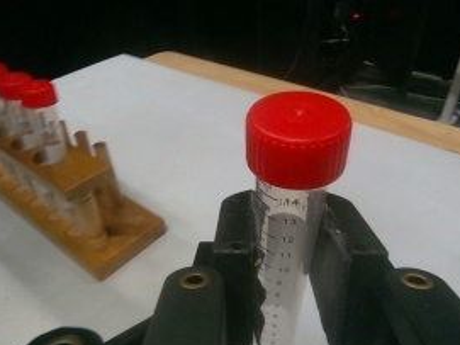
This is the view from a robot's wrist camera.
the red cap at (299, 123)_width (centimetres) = 1.6
